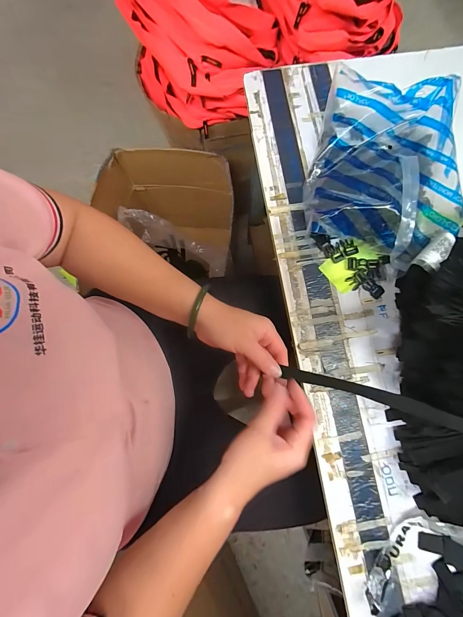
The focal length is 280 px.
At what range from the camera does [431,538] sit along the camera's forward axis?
0.375m

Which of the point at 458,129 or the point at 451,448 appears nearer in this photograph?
the point at 451,448

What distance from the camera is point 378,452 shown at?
397mm

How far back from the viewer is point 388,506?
0.388m

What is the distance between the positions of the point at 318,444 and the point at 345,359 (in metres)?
0.126

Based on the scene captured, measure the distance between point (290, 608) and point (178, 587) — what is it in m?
1.171

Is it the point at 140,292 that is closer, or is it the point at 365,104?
the point at 140,292

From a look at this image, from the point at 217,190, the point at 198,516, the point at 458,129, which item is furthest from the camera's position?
the point at 217,190

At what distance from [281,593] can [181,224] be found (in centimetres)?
150.7

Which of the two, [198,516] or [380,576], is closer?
[198,516]

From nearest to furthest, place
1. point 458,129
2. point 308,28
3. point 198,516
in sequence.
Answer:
1. point 198,516
2. point 308,28
3. point 458,129

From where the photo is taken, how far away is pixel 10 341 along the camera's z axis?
0.667ft

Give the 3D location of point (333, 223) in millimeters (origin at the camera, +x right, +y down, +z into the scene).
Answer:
(149, -125, 392)

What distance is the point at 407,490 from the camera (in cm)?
38.8

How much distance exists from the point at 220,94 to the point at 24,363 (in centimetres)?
75.6

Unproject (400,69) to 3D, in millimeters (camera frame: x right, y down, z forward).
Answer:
(373, -527, 570)

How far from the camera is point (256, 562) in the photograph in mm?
1077

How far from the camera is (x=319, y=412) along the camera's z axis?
1.344 ft

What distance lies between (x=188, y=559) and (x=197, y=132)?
977 mm

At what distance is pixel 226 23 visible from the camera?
1.903 feet

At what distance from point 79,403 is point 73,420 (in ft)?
0.041

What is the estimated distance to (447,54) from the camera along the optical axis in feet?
1.844

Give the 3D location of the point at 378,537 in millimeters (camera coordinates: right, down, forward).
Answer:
(196, 301, 379)
